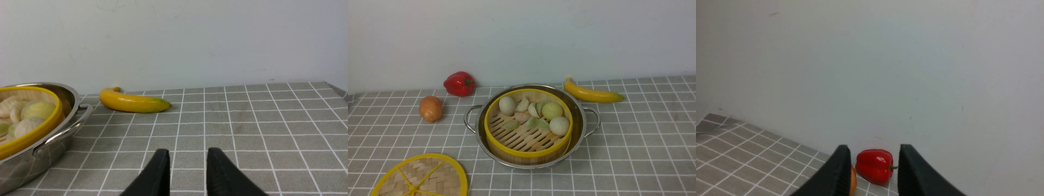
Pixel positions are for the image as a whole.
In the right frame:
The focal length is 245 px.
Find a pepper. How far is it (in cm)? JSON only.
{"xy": [873, 165], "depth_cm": 52.3}
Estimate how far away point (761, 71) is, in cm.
53.9
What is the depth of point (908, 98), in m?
0.531
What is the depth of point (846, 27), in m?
0.500
